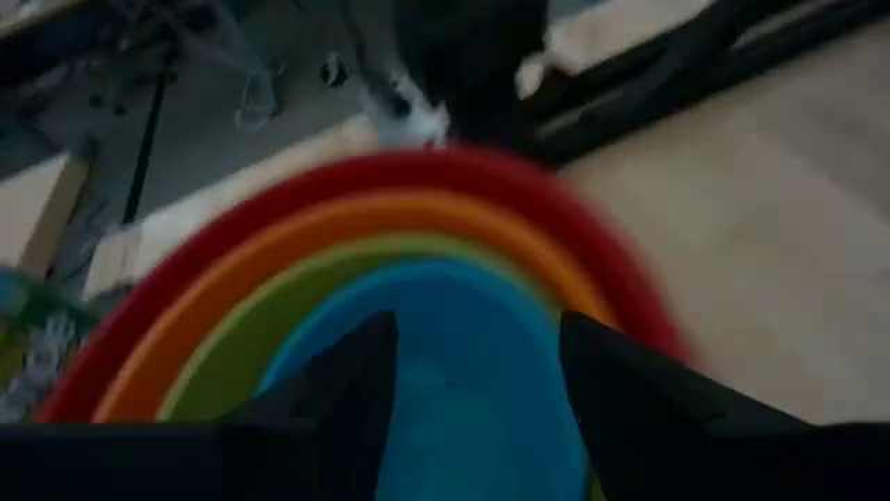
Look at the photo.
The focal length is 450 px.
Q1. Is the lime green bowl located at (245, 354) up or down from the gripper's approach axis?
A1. down

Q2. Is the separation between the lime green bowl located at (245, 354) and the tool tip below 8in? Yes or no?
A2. yes

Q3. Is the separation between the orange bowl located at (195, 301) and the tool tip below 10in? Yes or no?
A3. yes

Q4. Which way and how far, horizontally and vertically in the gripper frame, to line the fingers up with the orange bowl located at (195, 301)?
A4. 5.1in left, 1.4in down

